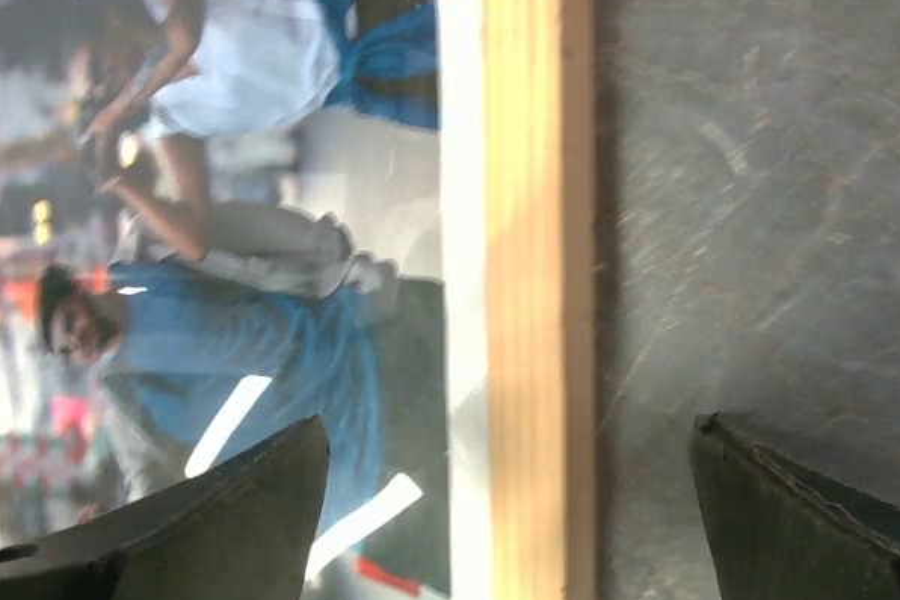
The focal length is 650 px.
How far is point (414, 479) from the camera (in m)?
0.196
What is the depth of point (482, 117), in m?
0.167
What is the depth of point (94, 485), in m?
0.277
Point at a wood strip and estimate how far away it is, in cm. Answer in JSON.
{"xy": [547, 419], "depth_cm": 16.7}
